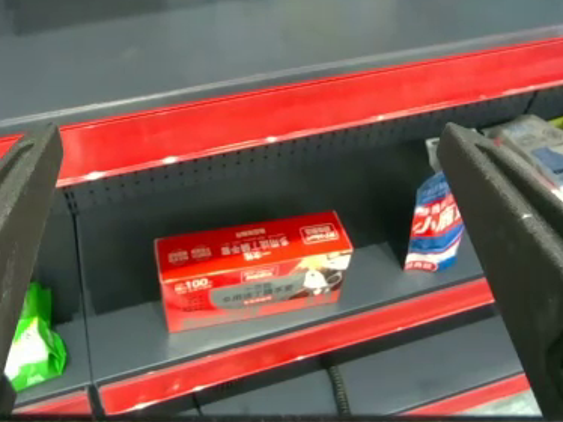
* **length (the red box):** 23.6 centimetres.
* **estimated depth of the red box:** 59.6 centimetres.
